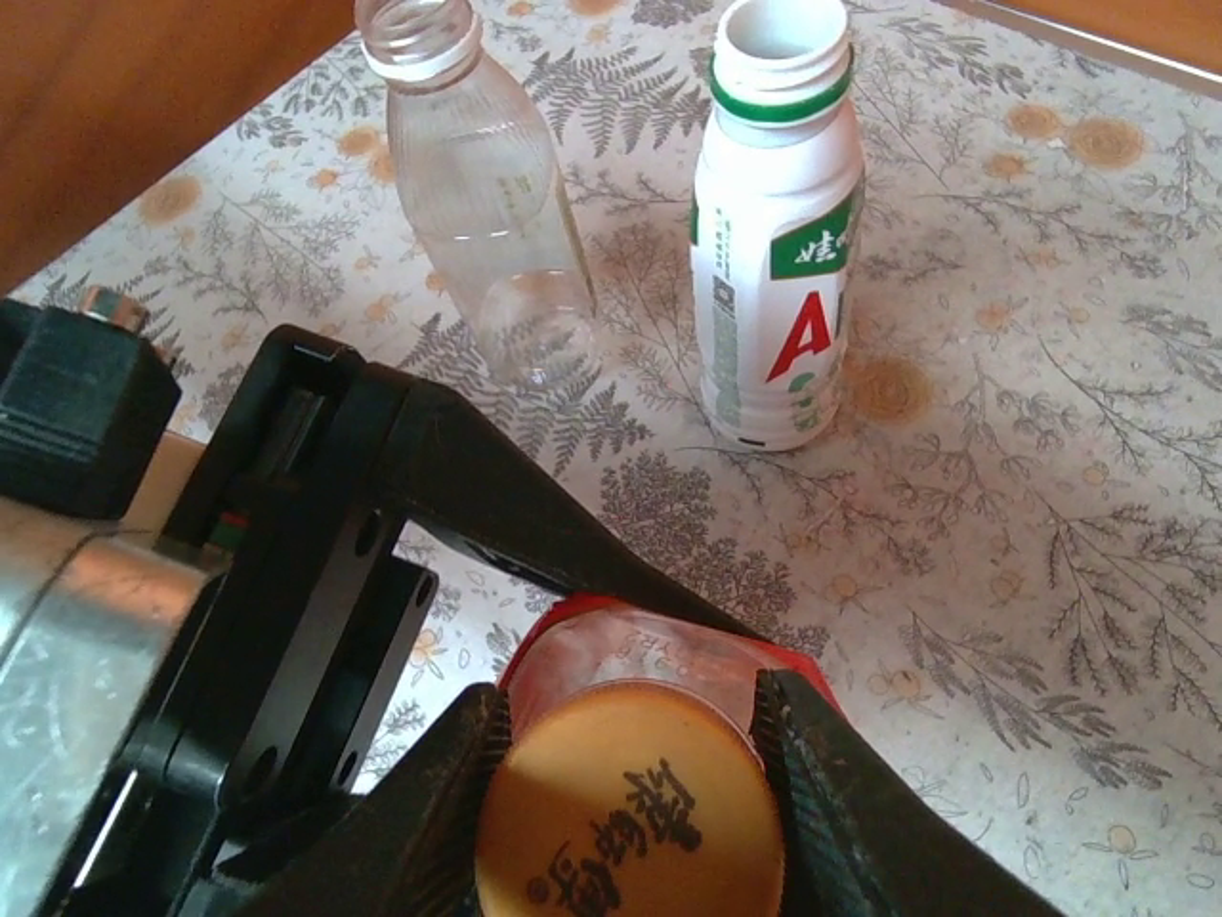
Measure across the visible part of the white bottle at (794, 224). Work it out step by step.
Real span ≈ 5.5 cm
Endpoints: (691, 220), (857, 228)
Apparent span = √((857 − 691)² + (228 − 220)²) = 166 px
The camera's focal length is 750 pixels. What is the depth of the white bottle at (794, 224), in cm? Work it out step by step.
Depth = focal length × real span ÷ apparent span = 750 × 5.5 ÷ 166 = 24.8 cm
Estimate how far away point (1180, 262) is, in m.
0.372
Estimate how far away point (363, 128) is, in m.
0.524
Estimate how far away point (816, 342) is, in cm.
28.6
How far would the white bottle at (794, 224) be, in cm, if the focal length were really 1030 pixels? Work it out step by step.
Depth = focal length × real span ÷ apparent span = 1030 × 5.5 ÷ 166 = 34.1 cm
